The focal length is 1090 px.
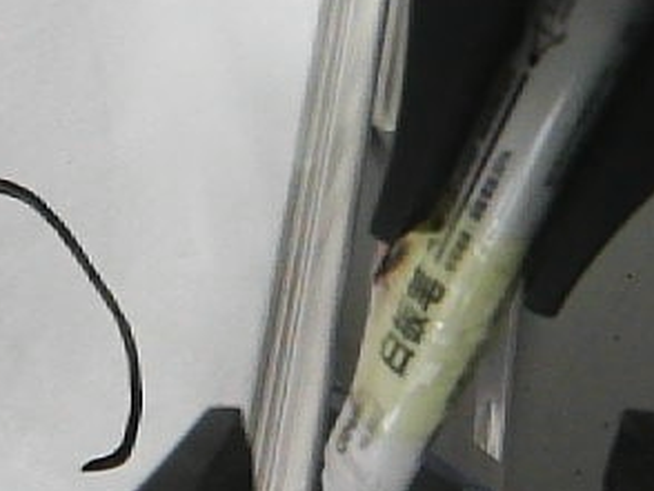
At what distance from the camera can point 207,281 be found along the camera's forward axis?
275mm

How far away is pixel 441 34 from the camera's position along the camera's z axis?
132mm

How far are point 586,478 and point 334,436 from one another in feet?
3.168

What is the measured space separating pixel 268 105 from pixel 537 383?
900 mm

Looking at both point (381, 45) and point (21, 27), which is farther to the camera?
point (381, 45)

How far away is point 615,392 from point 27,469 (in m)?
0.948

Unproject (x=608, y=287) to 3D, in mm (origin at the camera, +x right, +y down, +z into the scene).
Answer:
(302, 46, 1161)

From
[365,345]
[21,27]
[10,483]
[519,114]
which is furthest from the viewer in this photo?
[21,27]

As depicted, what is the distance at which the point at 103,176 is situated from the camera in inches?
10.53

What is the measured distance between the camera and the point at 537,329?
1.166 m

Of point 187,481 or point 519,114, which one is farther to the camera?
point 519,114

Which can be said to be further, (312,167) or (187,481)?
(312,167)

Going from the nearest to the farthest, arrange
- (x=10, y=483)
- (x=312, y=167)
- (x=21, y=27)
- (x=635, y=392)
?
1. (x=10, y=483)
2. (x=21, y=27)
3. (x=312, y=167)
4. (x=635, y=392)

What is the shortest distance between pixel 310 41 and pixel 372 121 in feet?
0.093

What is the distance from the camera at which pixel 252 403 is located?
0.274 meters

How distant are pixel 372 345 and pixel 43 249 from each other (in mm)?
113

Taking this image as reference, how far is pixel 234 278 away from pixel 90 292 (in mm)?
36

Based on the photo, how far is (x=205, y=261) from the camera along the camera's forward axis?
27.6 cm

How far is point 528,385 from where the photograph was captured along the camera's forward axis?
3.758ft

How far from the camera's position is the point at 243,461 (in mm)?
111

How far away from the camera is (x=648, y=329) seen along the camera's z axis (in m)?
1.129

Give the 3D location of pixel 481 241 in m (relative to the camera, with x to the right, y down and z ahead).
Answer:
(0.021, -0.001, 0.145)

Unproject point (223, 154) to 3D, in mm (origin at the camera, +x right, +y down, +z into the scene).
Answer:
(-26, -24, 284)
